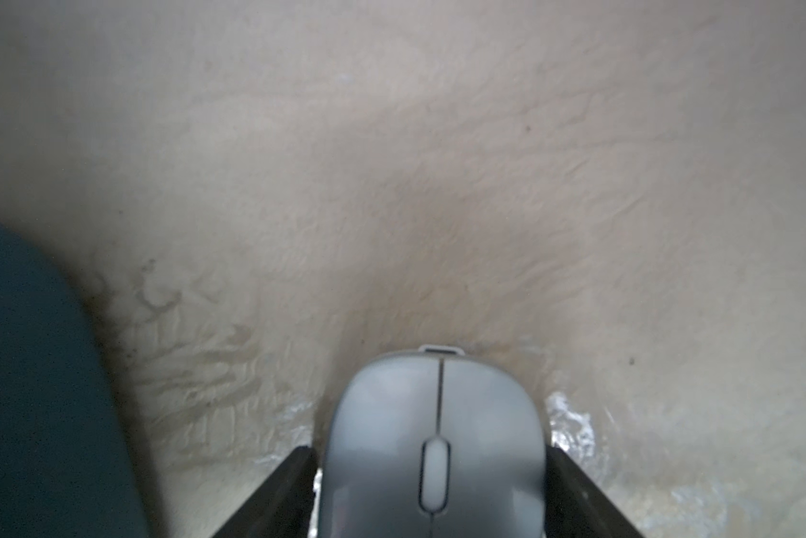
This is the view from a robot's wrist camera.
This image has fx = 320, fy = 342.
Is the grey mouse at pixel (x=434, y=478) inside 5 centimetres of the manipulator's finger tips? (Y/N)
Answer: Y
